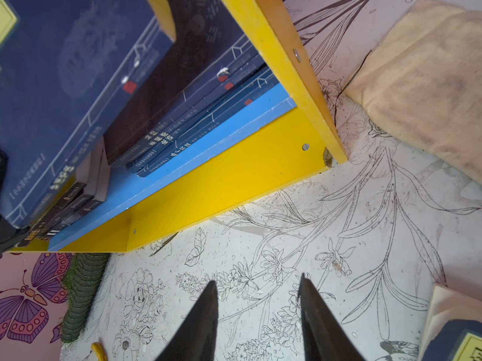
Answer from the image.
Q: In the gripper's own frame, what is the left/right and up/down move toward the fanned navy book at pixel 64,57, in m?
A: 0.101 m to the left and 0.092 m up
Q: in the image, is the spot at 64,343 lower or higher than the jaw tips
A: lower
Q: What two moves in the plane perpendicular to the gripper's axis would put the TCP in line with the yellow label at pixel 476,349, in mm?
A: 148 mm to the right and 70 mm down
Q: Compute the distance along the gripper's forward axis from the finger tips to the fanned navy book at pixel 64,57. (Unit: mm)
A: roughly 63 mm
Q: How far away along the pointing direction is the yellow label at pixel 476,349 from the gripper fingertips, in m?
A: roughly 0.009 m
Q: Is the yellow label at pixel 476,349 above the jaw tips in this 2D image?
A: no
